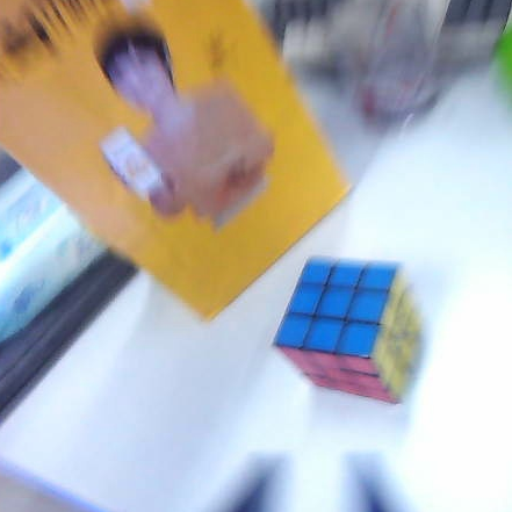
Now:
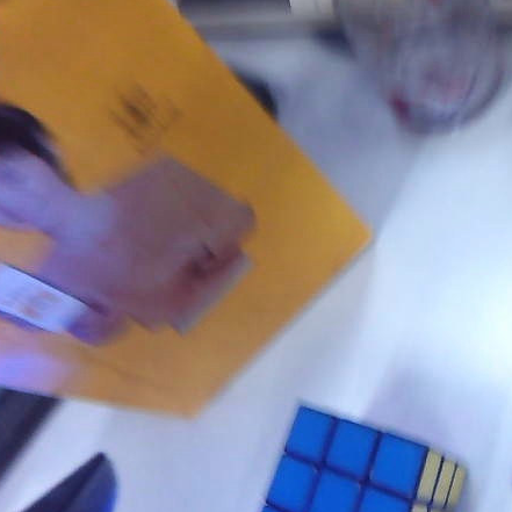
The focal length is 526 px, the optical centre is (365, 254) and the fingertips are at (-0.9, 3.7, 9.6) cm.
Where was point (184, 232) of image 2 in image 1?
[231, 144]
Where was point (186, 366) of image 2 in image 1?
[212, 264]
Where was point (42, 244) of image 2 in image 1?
[150, 126]
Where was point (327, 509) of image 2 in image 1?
[331, 306]
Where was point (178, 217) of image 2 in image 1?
[229, 133]
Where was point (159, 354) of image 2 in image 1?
[198, 246]
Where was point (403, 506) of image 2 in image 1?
[382, 294]
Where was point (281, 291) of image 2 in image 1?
[282, 220]
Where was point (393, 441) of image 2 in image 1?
[374, 266]
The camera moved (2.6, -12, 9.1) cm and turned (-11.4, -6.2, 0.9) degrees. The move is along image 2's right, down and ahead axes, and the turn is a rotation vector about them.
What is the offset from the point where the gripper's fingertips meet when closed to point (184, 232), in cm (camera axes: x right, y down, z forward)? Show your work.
Match in image 1: (231, 144)
Lens distortion: small
Without the rotation = (231, 144) rotated by (11.4, 6.2, -0.9) degrees = (281, 34)
Shift in y = 34 - 232 = -198 px
Pixels from centre = 34 - 254 = -220 px
Depth = (focal length * move down - pixels from centre * move ahead) / shift = (526 * (-12) - (-220) * 9.1) / (-198) = (-6312 - (-2002)) / (-198) = -4310 / (-198) = 21.8 cm
Right of the camera = (x - centre x) * depth / focal length = (184 - 365) * 21.8 / 526 = -7.5 cm
Down from the camera = (y - centre y) * depth / focal length = (232 - 254) * 21.8 / 526 = -0.9 cm
From the fingertips = (right, down, depth) - fingertips = (-7.5, -0.9, 21.8) - (-0.9, 3.7, 9.6) = (-6.6, -4.6, 12.2) cm
Between the fingers? no
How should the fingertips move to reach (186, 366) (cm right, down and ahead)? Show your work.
Match in image 1: (212, 264)
Lens distortion: small
Without the rotation = (212, 264) rotated by (11.4, 6.2, -0.9) degrees = (270, 161)
Shift in y = 161 - 366 = -205 px
Pixels from centre = 161 - 254 = -93 px
Depth = (focal length * move down - pixels from centre * move ahead) / shift = (526 * (-12) - (-93) * 9.1) / (-205) = (-6312 - (-846.3)) / (-205) = -5465.7 / (-205) = 26.7 cm
Right of the camera = (x - centre x) * depth / focal length = (186 - 365) * 26.7 / 526 = -9.1 cm
Down from the camera = (y - centre y) * depth / focal length = (366 - 254) * 26.7 / 526 = 5.7 cm
From the fingertips = (right, down, depth) - fingertips = (-9.1, 5.7, 26.7) - (-0.9, 3.7, 9.6) = (-8.2, 2.0, 17.1) cm
Between the fingers? no
